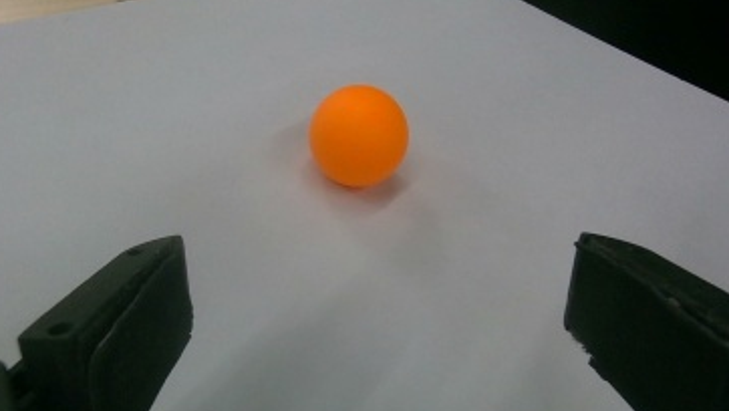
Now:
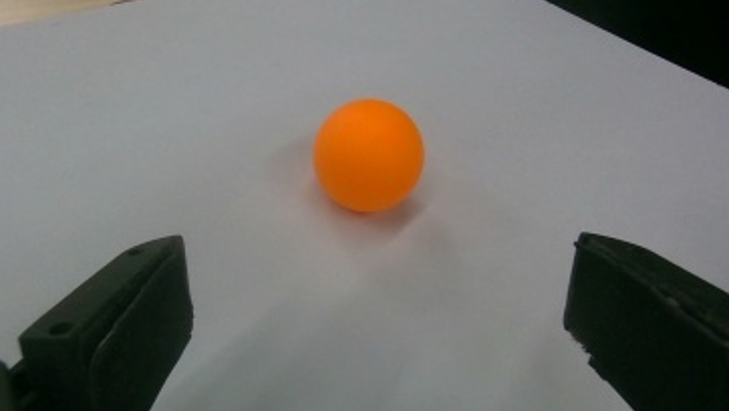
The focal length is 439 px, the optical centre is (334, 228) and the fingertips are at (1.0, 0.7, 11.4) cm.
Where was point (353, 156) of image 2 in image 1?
[345, 135]
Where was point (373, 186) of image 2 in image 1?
[364, 162]
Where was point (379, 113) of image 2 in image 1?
[369, 98]
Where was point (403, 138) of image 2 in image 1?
[391, 120]
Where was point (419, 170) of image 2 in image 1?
[405, 148]
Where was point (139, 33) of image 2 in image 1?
[141, 29]
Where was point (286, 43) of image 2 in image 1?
[282, 38]
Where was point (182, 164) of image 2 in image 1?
[185, 148]
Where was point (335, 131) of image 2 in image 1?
[328, 115]
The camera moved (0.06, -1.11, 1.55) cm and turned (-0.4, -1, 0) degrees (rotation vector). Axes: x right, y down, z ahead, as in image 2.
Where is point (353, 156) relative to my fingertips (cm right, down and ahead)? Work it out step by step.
In image 1: (345, 135)
Lens distortion: small
Corrected for the turn = (345, 135) rotated by (0.4, 1, 0) degrees = (353, 132)
Parallax in y = 132 - 156 = -24 px
Pixels from centre = 132 - 228 = -96 px
Depth = (focal length × move down - pixels from centre × move ahead) / parallax = (439 × (-1.11) - (-96) × 1.55) / (-24) = (-487.29 - (-148.8)) / (-24) = -338.49 / (-24) = 14.1 cm
Right of the camera = (x - centre x) × depth / focal length = (353 - 334) × 14.1 / 439 = 0.6 cm
Down from the camera = (y - centre y) × depth / focal length = (156 - 228) × 14.1 / 439 = -2.3 cm
From the fingertips = (right, down, depth) - fingertips = (0.6, -2.3, 14.1) - (1.0, 0.7, 11.4) = (-0.4, -3.0, 2.7) cm
Is that point where the fingertips would close? no
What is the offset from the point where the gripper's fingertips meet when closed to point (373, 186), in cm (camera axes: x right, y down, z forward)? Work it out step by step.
In image 1: (364, 162)
Lens distortion: small
Corrected for the turn = (364, 162) rotated by (0.4, 1, 0) degrees = (372, 159)
Parallax in y = 159 - 186 = -27 px
Pixels from centre = 159 - 228 = -69 px
Depth = (focal length × move down - pixels from centre × move ahead) / parallax = (439 × (-1.11) - (-69) × 1.55) / (-27) = (-487.29 - (-106.95)) / (-27) = -380.34 / (-27) = 14.1 cm
Right of the camera = (x - centre x) × depth / focal length = (373 - 334) × 14.1 / 439 = 1.3 cm
Down from the camera = (y - centre y) × depth / focal length = (186 - 228) × 14.1 / 439 = -1.3 cm
From the fingertips = (right, down, depth) - fingertips = (1.3, -1.3, 14.1) - (1.0, 0.7, 11.4) = (0.3, -2.0, 2.7) cm
Is that point where the fingertips would close? no
